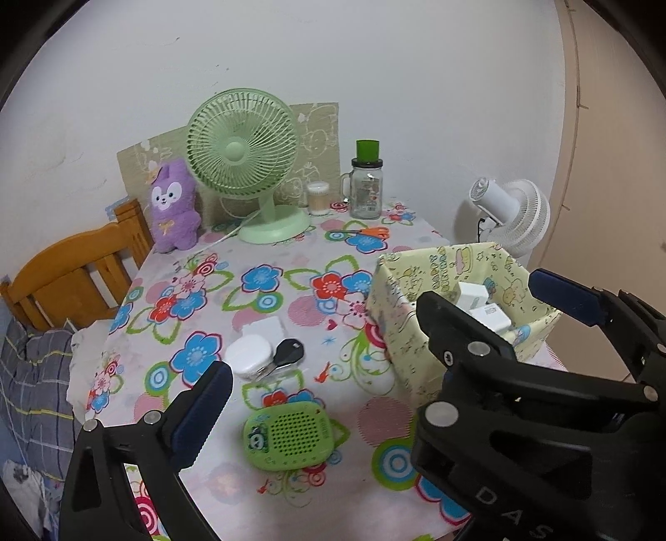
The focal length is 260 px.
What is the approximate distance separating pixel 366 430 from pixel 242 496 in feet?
0.479

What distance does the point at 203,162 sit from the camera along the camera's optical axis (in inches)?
14.46

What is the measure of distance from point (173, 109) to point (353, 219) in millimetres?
542

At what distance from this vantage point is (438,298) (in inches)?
3.86

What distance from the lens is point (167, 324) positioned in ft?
1.155

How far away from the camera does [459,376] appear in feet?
0.202

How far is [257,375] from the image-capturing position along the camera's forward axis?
0.835 feet

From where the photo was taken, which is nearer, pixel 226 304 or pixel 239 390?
pixel 239 390

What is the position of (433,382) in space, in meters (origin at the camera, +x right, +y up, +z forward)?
(0.085, -0.079, 0.201)

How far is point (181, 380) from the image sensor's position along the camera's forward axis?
27.7cm

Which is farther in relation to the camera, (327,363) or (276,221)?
(276,221)

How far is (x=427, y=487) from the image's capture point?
18.0cm

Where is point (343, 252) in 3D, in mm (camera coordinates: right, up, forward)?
(14, 73, 483)

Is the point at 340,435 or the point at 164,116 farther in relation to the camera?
the point at 164,116

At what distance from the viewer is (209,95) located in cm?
41.6

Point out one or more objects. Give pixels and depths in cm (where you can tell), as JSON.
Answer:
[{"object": "green desk fan", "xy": [244, 142], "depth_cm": 34.7}, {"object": "wooden chair", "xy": [71, 271]}, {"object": "black key", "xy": [289, 352], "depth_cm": 27.4}, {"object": "white round case", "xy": [249, 356], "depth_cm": 25.4}, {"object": "green perforated speaker", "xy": [291, 433], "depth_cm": 22.5}, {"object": "box", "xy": [441, 271], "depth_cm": 32.3}]

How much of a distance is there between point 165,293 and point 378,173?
20.17 inches

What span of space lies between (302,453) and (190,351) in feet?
0.699
